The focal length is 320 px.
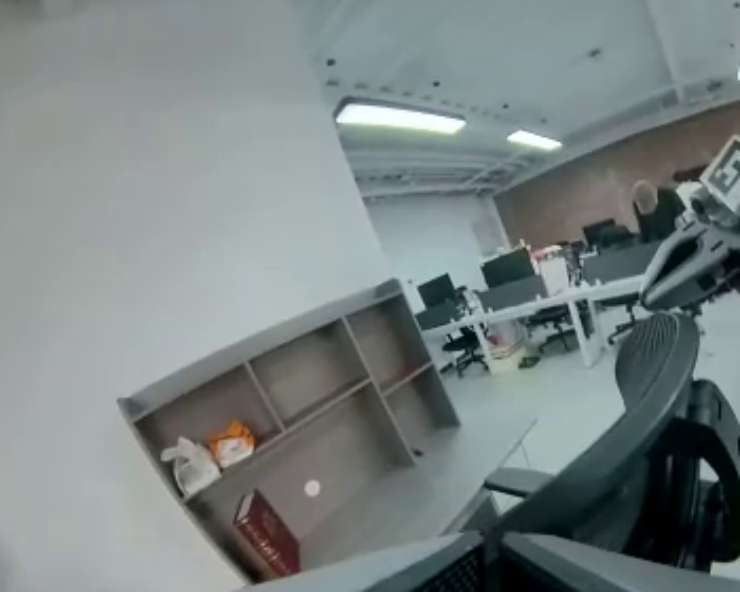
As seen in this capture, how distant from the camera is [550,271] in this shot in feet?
8.74

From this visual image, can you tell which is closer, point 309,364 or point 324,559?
point 324,559

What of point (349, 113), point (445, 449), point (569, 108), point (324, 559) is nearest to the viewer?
point (324, 559)

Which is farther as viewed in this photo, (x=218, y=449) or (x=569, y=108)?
(x=569, y=108)

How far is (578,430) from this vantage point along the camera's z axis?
169.2 centimetres

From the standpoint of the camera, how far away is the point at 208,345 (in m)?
0.92

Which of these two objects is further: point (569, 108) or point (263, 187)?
point (569, 108)

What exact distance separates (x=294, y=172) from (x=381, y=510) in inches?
45.02

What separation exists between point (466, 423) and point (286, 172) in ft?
3.66

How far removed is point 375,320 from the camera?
3.959 ft

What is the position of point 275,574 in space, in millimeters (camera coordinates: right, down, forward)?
(-318, 710, 695)

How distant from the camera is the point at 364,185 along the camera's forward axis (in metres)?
4.23

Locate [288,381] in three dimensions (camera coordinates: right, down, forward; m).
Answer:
(-0.258, 0.252, 1.002)

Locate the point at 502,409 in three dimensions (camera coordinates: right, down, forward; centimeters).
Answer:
(115.2, 100.3, 256.7)

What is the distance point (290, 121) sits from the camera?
1.23m

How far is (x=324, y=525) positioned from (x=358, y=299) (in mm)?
766

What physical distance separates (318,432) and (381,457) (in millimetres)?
254

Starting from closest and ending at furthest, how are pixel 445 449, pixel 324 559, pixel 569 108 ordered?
pixel 324 559
pixel 445 449
pixel 569 108

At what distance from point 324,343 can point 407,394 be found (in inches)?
14.44

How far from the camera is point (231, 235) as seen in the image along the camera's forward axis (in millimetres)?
1031

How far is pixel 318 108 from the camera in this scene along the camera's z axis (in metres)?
1.31

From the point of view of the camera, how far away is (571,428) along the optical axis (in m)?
1.75

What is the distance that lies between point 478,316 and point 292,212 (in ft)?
8.81
